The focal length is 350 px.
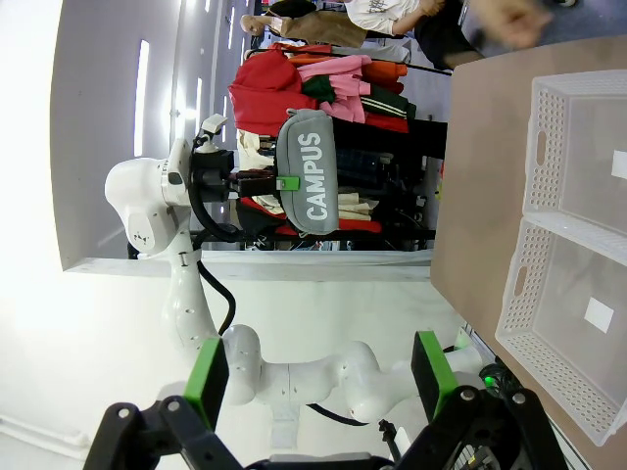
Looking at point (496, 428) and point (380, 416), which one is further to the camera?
point (380, 416)

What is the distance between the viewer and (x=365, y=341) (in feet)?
6.682

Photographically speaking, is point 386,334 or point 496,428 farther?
point 386,334

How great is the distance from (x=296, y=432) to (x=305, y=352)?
547 mm

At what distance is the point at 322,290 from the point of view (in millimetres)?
1908

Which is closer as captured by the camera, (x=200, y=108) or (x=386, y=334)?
(x=386, y=334)

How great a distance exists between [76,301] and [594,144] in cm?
230.0

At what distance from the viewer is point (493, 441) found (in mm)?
86

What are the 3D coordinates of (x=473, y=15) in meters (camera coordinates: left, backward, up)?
(-1.075, -1.891, 1.532)

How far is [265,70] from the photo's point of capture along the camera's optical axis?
5.155 feet

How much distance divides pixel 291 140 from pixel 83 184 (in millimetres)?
1944

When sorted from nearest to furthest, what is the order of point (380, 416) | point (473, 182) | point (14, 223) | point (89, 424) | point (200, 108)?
point (473, 182) < point (380, 416) < point (14, 223) < point (89, 424) < point (200, 108)

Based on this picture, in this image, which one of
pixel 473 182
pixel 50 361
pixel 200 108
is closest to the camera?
pixel 473 182

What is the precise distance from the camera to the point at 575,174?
43.1cm

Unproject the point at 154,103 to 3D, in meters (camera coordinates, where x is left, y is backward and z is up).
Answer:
(1.477, -2.882, 1.275)

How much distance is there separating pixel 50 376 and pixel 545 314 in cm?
273.0

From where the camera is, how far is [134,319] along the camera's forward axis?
5.906 feet

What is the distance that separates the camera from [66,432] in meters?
2.008

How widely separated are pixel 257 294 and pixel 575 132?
167.2cm

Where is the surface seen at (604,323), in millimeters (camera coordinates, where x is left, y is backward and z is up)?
(-401, -364, -113)

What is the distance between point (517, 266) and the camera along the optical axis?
49.7 cm

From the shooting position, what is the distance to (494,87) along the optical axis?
631mm

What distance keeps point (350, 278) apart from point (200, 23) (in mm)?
3943
